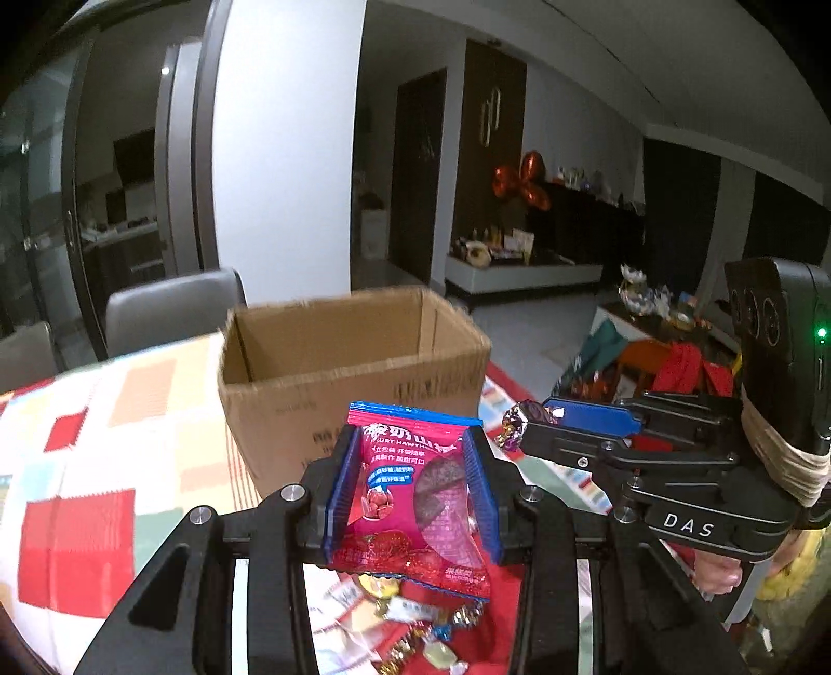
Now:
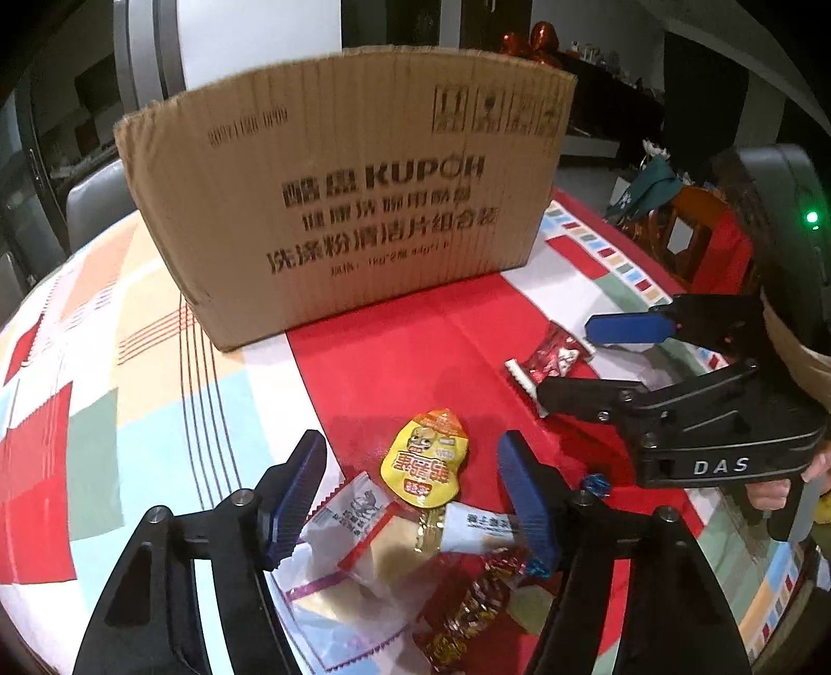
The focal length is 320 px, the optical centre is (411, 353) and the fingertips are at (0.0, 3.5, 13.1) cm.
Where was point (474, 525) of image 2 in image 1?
[406, 608]
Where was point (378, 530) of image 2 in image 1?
[355, 606]
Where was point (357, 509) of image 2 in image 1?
[345, 595]
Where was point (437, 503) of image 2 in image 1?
[387, 595]
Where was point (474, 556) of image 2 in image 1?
[405, 623]
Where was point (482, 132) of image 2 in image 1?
[424, 399]
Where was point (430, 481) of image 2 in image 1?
[384, 585]
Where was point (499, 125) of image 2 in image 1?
[435, 394]
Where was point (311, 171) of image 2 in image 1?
[328, 427]
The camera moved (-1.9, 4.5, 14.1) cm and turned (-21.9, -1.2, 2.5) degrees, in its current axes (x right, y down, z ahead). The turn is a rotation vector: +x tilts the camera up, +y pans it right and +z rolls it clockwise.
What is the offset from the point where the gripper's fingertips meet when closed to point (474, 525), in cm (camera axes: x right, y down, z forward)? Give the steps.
Same point in image 1: (406, 608)
Lens distortion: too large to triangulate
Estimated depth ≈ 11.7 cm
Right of the camera ≈ 2.6 cm
Down from the camera ≈ 7.2 cm
From the fingertips = (right, down, depth) - fingertips = (2.6, 7.2, 11.7) - (0.0, 3.5, 13.1) = (2.6, 3.7, -1.4) cm
Between the fingers? no
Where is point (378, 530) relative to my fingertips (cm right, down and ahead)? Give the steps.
Same point in image 1: (355, 606)
Lens distortion: too large to triangulate
Estimated depth ≈ 11.7 cm
Right of the camera ≈ -1.4 cm
Down from the camera ≈ 7.3 cm
From the fingertips = (right, down, depth) - fingertips = (-1.4, 7.3, 11.7) - (0.0, 3.5, 13.1) = (-1.4, 3.8, -1.4) cm
Between the fingers? no
